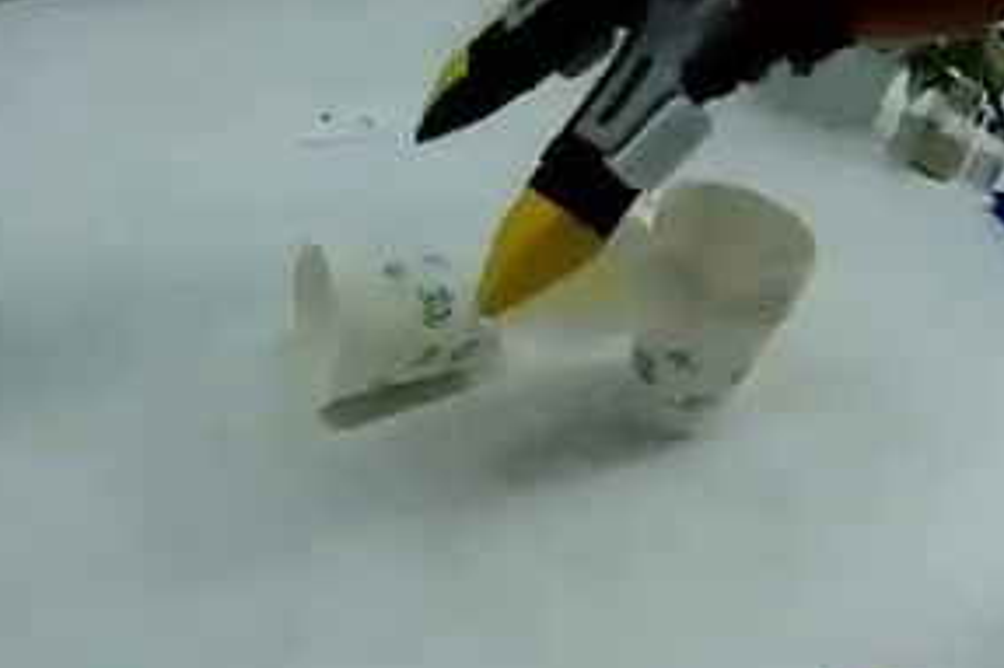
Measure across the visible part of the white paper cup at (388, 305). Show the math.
True size ≈ 5.7 cm
Edges: (378, 261), (408, 384)
Size in pixels = √((408 − 378)² + (384 − 261)²) = 127 px
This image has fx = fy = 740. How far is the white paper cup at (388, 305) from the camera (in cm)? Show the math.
Distance = focal length × true size ÷ size in pixels = 740 × 5.7 ÷ 127 = 33.2 cm
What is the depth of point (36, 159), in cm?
47.9
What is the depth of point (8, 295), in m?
0.365
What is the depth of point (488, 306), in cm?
26.1
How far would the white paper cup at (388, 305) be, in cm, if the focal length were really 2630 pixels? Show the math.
Distance = focal length × true size ÷ size in pixels = 2630 × 5.7 ÷ 127 = 118.0 cm
